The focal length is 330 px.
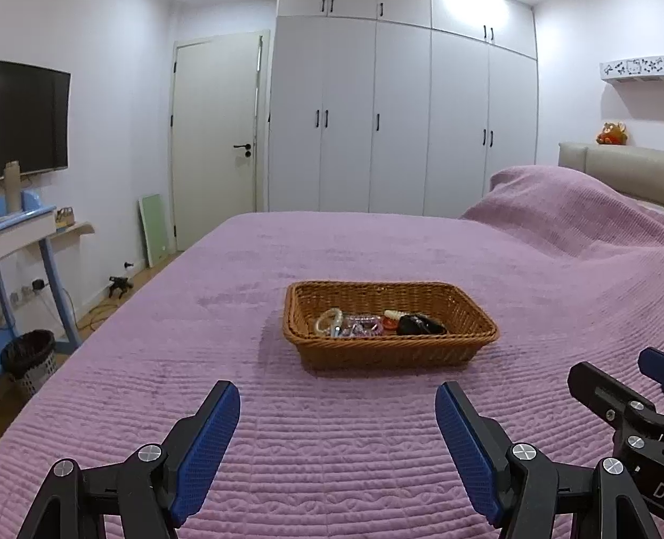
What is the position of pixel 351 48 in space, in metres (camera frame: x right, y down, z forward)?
(0.125, -1.578, 1.952)

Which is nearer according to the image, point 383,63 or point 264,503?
point 264,503

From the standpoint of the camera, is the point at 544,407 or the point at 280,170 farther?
the point at 280,170

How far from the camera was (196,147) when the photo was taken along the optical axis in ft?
8.621

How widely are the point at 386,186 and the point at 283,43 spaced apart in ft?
4.283

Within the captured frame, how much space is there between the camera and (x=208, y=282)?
2.272 ft

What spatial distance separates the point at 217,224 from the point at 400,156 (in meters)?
1.695

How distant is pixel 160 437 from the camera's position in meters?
0.276

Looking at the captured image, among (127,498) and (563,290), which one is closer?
(127,498)

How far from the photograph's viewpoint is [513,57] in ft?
6.398

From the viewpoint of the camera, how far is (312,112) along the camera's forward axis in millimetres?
2101

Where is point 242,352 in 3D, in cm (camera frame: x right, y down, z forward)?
(-12.7, 11.6, 44.3)

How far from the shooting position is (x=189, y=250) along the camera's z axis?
0.966 meters

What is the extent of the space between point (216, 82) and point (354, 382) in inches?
114.98

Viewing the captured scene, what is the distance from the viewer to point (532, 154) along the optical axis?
221.9 cm

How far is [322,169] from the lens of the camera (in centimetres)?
224.0

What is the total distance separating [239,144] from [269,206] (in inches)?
31.22

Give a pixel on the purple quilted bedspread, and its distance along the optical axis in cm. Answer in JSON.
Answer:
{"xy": [347, 520], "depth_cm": 20.9}
